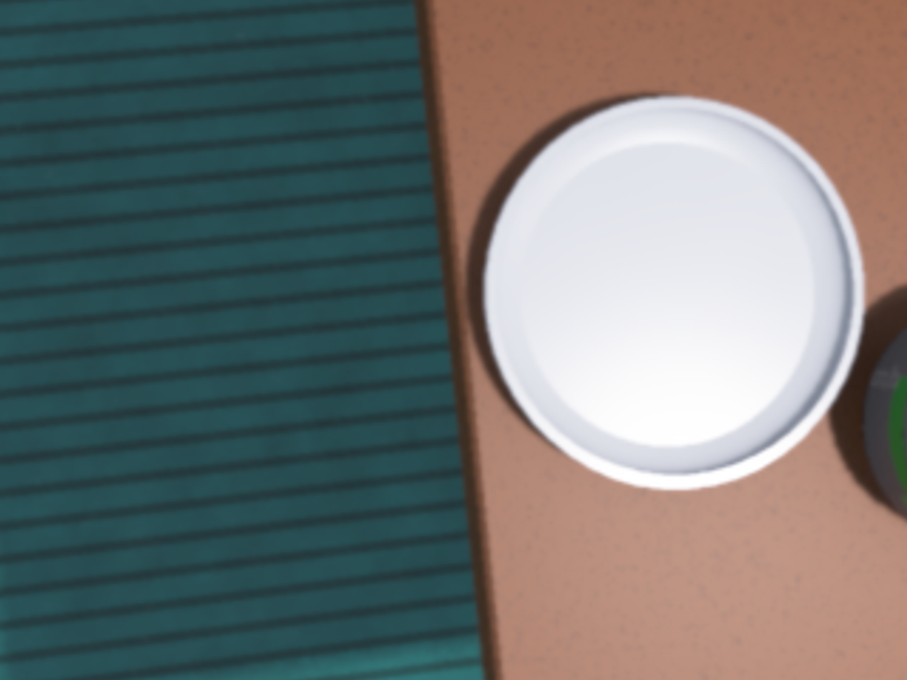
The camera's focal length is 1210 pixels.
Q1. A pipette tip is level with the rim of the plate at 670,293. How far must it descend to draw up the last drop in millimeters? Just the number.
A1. 8

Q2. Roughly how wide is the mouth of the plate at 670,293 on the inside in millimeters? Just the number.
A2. 124

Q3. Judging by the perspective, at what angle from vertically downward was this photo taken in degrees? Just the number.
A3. 10

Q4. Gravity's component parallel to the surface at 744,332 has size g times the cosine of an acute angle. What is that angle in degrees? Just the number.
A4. 90

